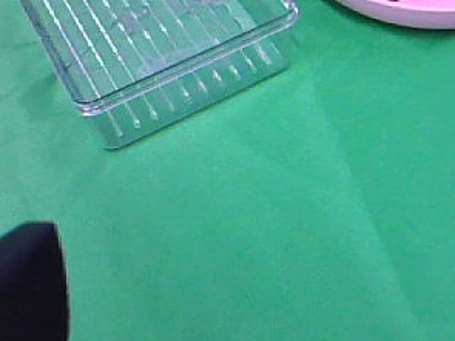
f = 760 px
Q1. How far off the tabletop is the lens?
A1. about 35.6cm

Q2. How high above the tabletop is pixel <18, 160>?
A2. about 0.0cm

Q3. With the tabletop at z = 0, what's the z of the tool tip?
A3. about 24.4cm

